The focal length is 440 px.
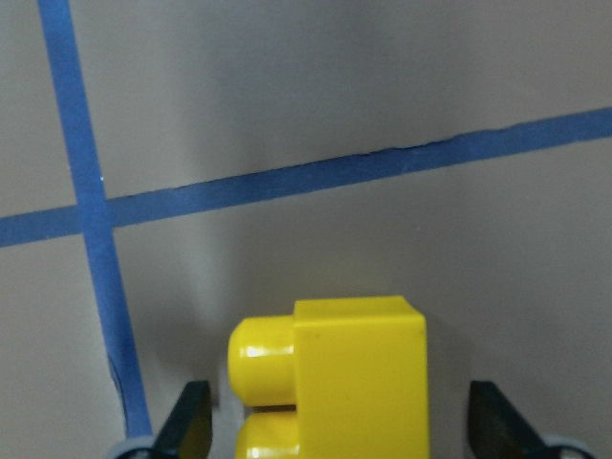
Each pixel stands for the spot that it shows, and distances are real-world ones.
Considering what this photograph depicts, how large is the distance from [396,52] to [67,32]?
113 millimetres

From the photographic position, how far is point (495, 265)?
6.14 inches

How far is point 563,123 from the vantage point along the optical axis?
0.507 feet

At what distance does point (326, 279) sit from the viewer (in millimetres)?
155

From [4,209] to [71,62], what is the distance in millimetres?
56

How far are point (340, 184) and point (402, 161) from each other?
23 mm

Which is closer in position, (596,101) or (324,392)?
(324,392)

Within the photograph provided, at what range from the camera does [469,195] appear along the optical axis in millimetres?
155

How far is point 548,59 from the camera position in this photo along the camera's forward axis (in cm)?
15.4

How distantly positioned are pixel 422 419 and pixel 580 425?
0.246 feet

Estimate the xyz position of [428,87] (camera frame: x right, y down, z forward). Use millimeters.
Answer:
(42, -50, 153)

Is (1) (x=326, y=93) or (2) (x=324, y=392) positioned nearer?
(2) (x=324, y=392)

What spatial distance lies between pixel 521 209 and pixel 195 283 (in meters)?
0.117

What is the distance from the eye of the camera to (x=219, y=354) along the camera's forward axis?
6.12 inches

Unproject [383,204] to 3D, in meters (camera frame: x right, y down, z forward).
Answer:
(0.026, -0.010, 0.155)

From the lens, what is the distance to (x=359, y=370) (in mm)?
126

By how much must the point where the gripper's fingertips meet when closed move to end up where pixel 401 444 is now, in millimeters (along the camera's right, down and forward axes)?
(14, 3, -34)

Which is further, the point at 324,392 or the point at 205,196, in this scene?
the point at 205,196

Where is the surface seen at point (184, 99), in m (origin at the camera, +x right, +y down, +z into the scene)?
(-0.043, -0.045, 0.152)

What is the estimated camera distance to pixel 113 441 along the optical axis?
0.512ft

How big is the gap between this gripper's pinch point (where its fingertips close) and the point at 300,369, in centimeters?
4.1

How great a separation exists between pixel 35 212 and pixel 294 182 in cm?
9.0

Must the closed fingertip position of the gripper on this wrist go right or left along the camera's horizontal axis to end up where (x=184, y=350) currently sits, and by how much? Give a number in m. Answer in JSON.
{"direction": "left", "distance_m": 0.056}

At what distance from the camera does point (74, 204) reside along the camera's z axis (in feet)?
0.501
